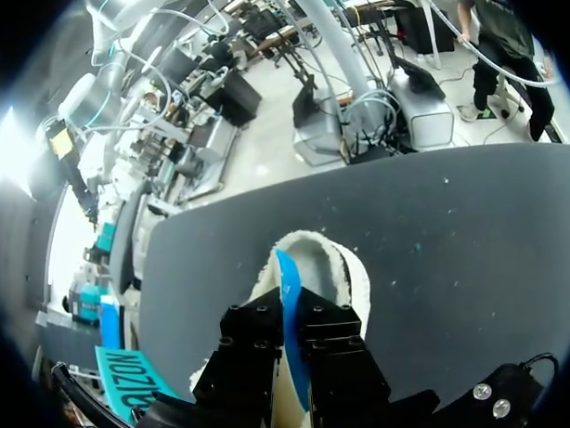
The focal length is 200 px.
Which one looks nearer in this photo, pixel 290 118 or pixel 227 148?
pixel 290 118

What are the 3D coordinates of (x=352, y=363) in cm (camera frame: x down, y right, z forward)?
(5.5, 2.5, 5.4)

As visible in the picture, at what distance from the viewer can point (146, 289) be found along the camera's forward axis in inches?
16.13

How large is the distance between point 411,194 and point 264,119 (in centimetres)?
194.0

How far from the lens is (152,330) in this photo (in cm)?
32.8

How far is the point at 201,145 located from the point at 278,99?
36.32 inches

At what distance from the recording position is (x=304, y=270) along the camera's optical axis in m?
0.127

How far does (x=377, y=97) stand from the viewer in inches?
28.24

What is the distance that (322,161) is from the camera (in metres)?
1.009

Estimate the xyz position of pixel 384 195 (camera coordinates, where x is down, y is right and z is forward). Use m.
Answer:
(-0.017, 0.090, 0.161)

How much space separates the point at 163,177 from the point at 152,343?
9.727 ft

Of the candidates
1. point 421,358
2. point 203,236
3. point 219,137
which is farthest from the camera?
point 219,137

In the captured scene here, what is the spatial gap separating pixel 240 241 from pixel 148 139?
12.381 ft

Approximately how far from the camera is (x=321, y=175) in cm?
21.2

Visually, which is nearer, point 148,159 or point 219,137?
point 219,137

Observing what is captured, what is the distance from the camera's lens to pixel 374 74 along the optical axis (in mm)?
682

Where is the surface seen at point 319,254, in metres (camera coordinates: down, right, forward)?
(0.027, 0.023, 0.126)

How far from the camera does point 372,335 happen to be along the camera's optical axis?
4.81 inches

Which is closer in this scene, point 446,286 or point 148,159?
point 446,286

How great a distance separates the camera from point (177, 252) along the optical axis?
0.346m

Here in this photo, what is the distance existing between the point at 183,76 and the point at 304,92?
5.027 feet

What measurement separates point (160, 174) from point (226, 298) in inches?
123.21

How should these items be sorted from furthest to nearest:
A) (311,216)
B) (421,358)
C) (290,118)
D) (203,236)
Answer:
(290,118)
(203,236)
(311,216)
(421,358)
